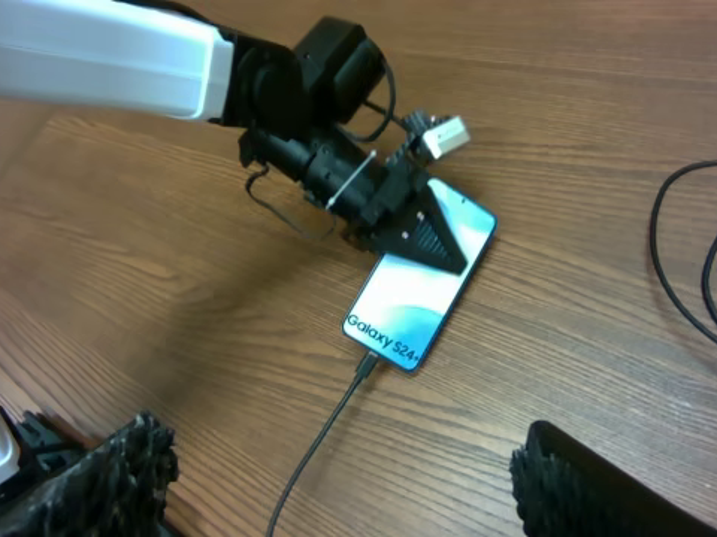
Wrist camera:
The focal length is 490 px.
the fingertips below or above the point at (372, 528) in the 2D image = above
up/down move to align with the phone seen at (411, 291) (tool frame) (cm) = down by 12.0
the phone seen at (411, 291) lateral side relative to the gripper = right
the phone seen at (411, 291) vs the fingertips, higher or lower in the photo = higher
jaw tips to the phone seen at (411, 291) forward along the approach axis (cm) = 29.5
